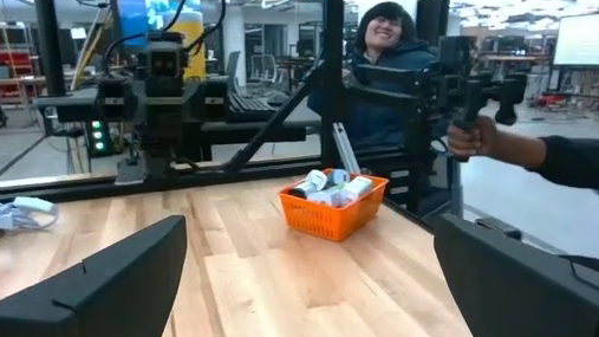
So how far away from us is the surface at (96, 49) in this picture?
117.6 centimetres.
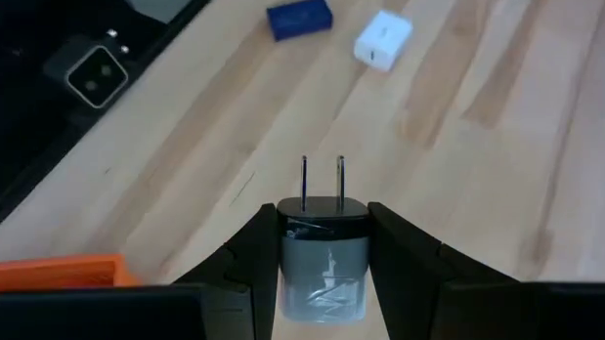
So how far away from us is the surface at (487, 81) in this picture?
30.4 centimetres.
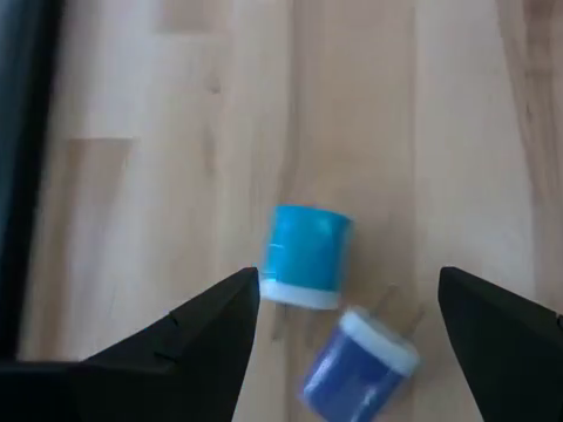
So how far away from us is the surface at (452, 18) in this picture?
15.2 centimetres.
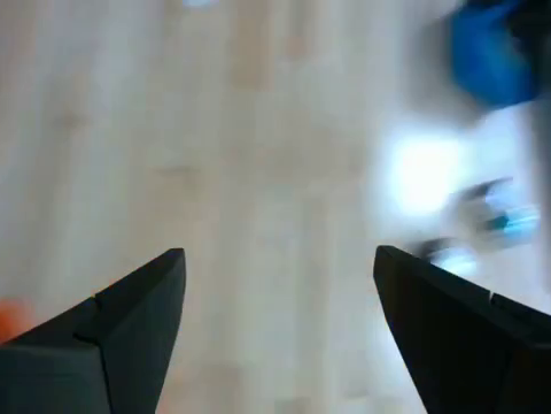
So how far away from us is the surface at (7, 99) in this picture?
21.5 centimetres.
